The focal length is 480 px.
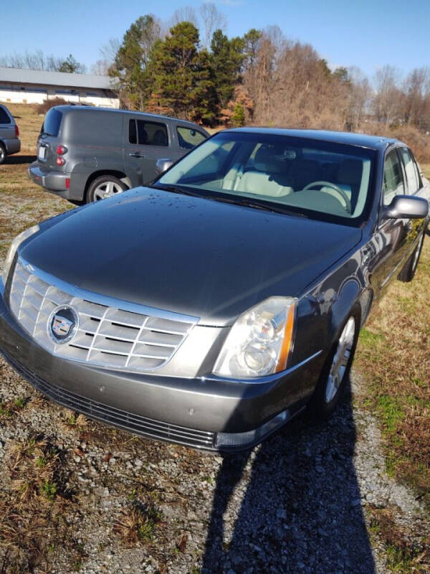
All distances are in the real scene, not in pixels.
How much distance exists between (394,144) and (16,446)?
3.80 metres

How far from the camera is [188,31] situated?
45062 mm

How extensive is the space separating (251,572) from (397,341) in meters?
2.79

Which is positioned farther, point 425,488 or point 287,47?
point 287,47

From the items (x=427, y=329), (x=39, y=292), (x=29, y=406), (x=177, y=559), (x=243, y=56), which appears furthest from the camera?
(x=243, y=56)

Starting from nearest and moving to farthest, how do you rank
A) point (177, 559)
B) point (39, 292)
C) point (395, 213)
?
point (177, 559)
point (39, 292)
point (395, 213)

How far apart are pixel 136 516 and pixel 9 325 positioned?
114 cm

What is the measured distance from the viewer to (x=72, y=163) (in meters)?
7.53

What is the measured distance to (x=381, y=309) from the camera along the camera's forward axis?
4.93 metres

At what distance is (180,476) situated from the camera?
7.91 feet

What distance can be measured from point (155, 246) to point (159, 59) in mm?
48761

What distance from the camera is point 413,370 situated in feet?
12.2

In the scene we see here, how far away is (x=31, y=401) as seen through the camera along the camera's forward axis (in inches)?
114

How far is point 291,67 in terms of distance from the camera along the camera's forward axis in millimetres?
53438

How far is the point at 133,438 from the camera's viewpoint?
8.61 feet

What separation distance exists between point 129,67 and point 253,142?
63034 millimetres

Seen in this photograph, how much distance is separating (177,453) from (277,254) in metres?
1.21

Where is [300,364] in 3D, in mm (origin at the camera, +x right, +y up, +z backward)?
(405, -364, -2246)

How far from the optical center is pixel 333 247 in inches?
107

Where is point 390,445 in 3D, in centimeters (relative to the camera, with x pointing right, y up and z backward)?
(104, -94, -282)

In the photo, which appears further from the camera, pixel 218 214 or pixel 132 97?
pixel 132 97

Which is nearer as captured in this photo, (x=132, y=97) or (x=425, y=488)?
(x=425, y=488)

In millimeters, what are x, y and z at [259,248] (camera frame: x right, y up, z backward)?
(244, 212, -2627)
